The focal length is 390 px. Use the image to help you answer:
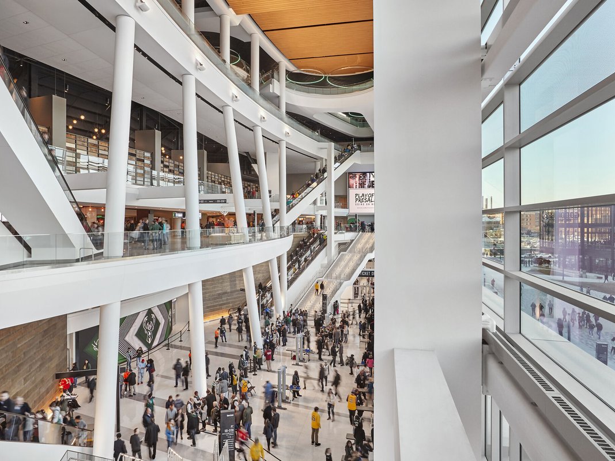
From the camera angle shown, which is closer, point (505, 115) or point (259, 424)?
point (505, 115)

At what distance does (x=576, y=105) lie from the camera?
5.33 ft

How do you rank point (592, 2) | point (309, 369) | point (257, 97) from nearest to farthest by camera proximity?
1. point (592, 2)
2. point (309, 369)
3. point (257, 97)

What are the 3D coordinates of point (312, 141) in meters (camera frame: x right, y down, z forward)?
(0.33, -5.88, 25.81)

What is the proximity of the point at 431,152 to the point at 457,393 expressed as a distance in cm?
123

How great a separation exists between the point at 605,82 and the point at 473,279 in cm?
94

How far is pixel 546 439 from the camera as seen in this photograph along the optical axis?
161 centimetres

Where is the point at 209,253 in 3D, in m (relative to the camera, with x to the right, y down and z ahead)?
(-2.77, 0.64, 10.96)

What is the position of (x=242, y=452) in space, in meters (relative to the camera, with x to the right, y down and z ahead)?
(-1.35, 4.61, 8.07)

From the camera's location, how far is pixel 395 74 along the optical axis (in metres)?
1.94

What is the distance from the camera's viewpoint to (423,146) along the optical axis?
1.91m

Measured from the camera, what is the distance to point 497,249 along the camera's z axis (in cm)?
319

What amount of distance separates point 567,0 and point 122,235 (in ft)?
26.6

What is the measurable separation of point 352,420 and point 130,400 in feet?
21.7

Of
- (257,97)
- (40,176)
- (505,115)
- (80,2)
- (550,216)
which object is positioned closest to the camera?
(550,216)

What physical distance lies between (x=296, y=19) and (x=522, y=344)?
17.6 meters

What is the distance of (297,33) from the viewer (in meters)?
18.4

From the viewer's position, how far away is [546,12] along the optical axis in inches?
61.6

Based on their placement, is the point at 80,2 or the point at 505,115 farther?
the point at 80,2

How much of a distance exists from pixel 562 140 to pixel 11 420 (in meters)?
8.46

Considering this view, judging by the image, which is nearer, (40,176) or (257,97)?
(40,176)

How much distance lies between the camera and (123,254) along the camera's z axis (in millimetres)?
7942

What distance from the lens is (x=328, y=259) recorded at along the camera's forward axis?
84.0ft
